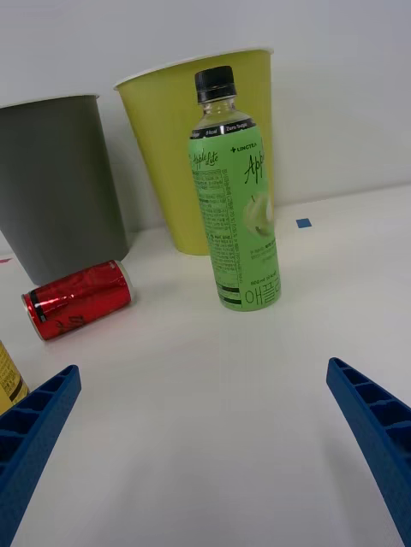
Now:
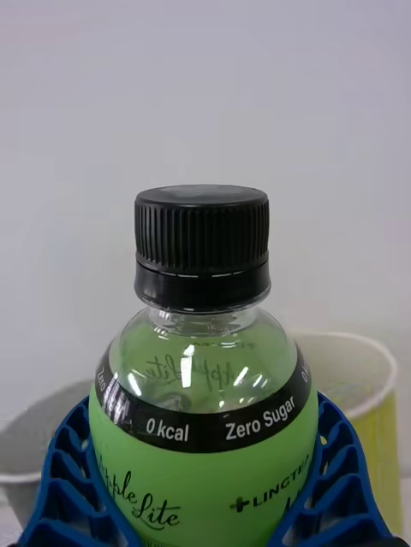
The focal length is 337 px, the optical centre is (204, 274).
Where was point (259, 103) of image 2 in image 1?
out of view
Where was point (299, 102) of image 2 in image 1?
out of view
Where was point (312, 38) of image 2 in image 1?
out of view
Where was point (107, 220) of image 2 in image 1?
out of view
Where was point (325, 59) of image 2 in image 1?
out of view
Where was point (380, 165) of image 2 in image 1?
out of view
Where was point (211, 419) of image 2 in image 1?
moved
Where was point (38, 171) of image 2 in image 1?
out of view
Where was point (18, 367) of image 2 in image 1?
out of view
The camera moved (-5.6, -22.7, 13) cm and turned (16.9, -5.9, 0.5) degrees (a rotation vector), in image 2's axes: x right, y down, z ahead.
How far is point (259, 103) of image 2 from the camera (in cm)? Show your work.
Same point in image 1: out of view, so can't triangulate
Depth ≈ 39.4 cm
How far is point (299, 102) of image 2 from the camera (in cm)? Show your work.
Same point in image 1: out of view, so can't triangulate
Depth ≈ 38.8 cm
